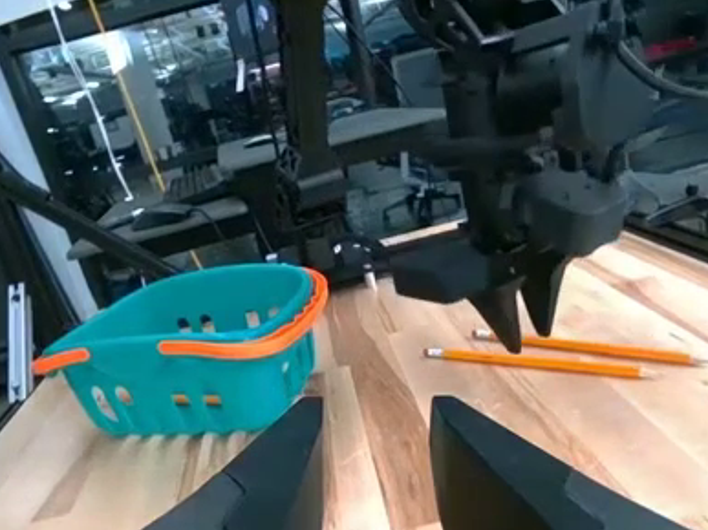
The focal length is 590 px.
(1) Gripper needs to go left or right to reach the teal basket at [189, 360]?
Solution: left
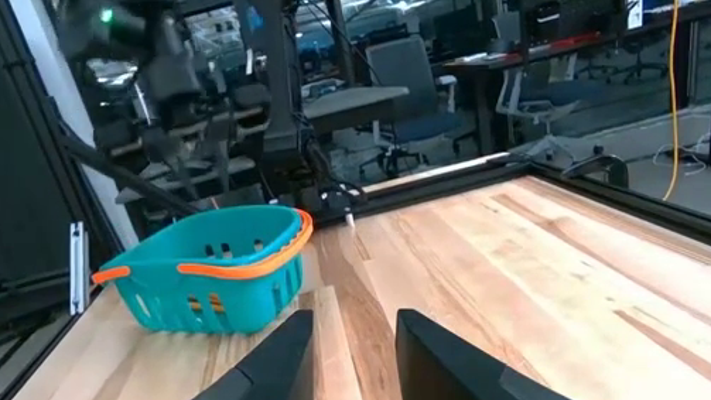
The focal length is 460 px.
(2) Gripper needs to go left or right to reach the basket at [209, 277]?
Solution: left
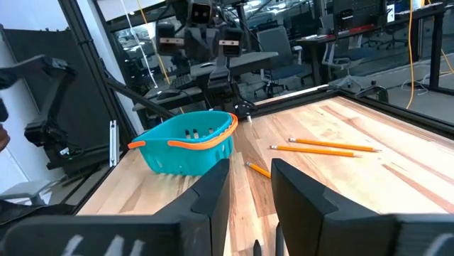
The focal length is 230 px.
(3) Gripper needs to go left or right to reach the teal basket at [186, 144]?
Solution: left
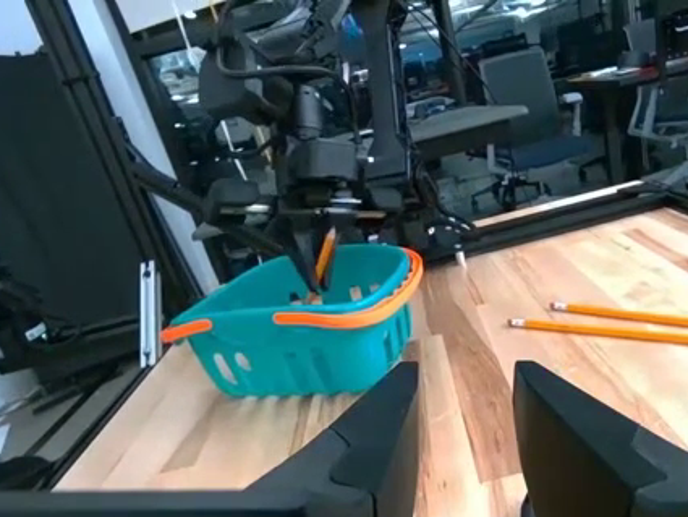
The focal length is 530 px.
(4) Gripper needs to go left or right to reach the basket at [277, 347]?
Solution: left
